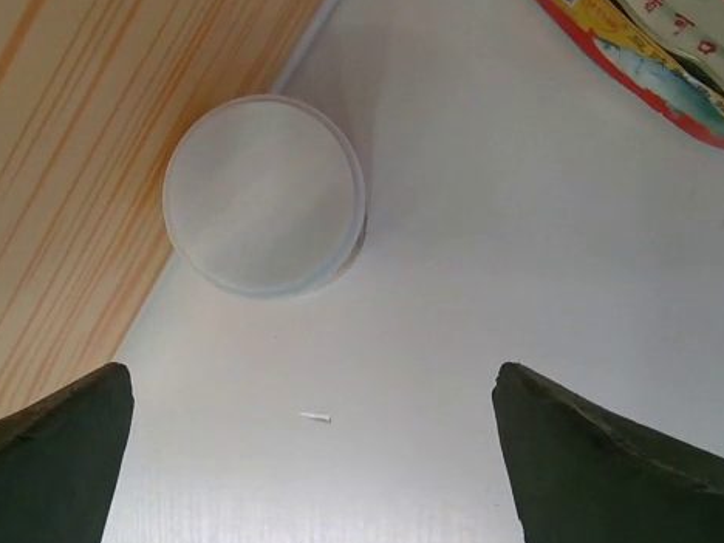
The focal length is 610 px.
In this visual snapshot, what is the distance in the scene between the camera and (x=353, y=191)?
0.630ft

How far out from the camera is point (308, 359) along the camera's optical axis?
0.861 ft

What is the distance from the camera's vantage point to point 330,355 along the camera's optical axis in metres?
0.262

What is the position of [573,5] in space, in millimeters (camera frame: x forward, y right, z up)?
(241, 80, 101)

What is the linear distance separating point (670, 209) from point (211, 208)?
0.616 ft

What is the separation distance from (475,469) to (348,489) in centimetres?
5.6

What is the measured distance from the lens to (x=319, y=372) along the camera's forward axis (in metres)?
0.262

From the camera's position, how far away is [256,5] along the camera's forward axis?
0.206 metres

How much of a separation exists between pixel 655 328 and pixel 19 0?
24.8cm

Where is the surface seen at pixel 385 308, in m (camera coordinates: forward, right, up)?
(0.262, 0.010, -0.016)

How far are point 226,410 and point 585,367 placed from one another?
156 mm

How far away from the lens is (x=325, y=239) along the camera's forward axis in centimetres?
19.1

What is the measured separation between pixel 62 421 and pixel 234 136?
0.375 ft

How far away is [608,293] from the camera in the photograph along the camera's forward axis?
0.849 feet

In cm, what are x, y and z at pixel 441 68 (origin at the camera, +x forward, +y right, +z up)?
(26.4, 3.3, 8.6)

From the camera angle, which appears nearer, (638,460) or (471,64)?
(638,460)

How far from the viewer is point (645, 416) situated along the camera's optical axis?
0.842ft

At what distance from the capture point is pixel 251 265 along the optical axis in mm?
191

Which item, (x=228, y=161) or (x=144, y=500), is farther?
(x=144, y=500)

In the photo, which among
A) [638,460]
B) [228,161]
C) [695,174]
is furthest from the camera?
[695,174]

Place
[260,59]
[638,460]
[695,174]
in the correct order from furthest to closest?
[695,174] → [260,59] → [638,460]

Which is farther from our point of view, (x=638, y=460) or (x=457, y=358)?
(x=457, y=358)

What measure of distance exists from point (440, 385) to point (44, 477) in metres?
0.187
